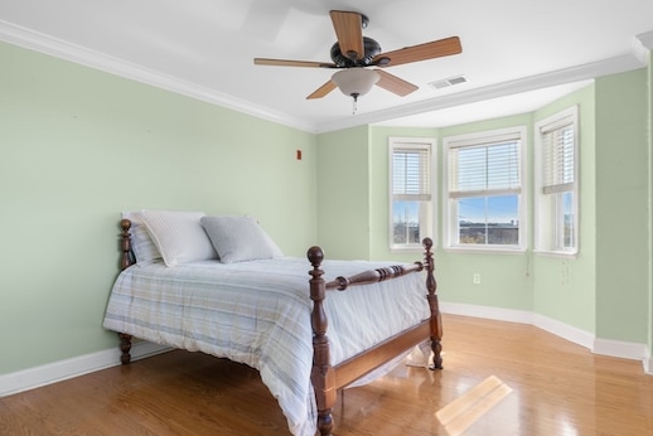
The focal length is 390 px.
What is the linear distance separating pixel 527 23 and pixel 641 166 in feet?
5.04

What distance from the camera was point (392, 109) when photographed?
14.5 ft

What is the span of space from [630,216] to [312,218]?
10.7ft

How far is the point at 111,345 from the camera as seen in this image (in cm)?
303

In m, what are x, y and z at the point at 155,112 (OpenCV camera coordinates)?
(-1.49, -0.91, 3.38)

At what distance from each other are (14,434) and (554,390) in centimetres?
318

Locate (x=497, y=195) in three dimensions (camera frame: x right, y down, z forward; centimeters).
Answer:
(200, -25, 456)

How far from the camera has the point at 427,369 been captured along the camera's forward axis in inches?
114

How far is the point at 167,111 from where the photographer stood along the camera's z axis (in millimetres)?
3468

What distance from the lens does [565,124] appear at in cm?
387

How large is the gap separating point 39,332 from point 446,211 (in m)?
4.24

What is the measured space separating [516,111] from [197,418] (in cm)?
422

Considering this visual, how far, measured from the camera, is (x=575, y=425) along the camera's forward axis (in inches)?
80.4

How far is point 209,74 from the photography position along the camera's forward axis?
11.2 feet

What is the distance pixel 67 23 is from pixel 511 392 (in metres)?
3.76

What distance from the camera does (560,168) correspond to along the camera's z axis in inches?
157

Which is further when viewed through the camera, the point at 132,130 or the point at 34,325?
the point at 132,130

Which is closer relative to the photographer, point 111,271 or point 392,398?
point 392,398

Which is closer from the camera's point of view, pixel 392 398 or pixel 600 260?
pixel 392 398

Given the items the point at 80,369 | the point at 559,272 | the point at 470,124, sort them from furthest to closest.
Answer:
the point at 470,124 > the point at 559,272 > the point at 80,369

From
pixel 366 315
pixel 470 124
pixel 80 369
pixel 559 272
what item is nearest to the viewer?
pixel 366 315

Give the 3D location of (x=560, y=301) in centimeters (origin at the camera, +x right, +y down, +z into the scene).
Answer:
(234, 84, 387)

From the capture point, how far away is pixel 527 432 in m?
1.98
